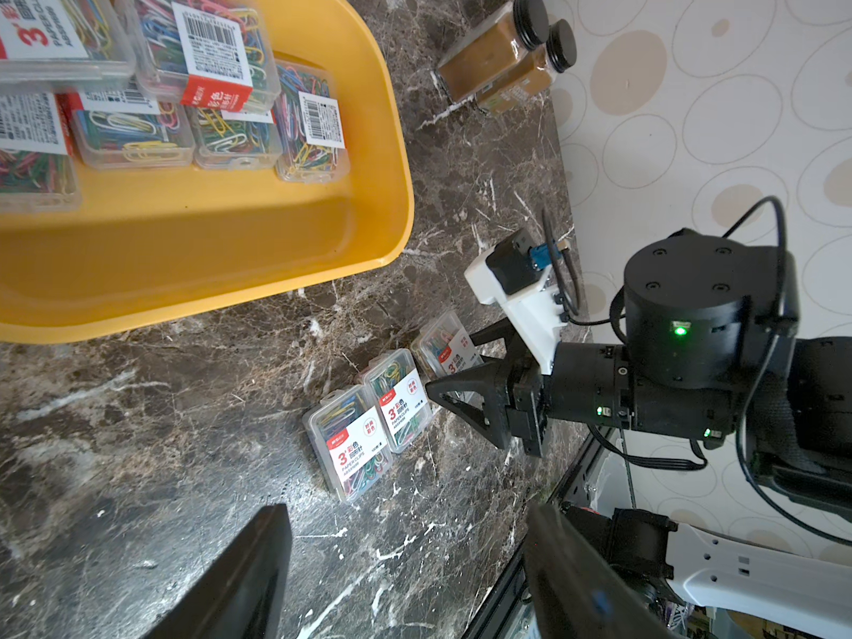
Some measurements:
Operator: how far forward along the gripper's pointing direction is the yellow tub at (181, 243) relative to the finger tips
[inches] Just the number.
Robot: 5.8
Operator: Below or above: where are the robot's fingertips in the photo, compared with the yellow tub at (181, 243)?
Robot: below
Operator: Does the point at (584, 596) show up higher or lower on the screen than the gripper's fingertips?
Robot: lower
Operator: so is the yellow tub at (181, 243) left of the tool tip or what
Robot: yes
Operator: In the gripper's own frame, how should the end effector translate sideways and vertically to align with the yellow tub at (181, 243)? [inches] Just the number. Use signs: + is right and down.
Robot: [-5.2, -1.2]
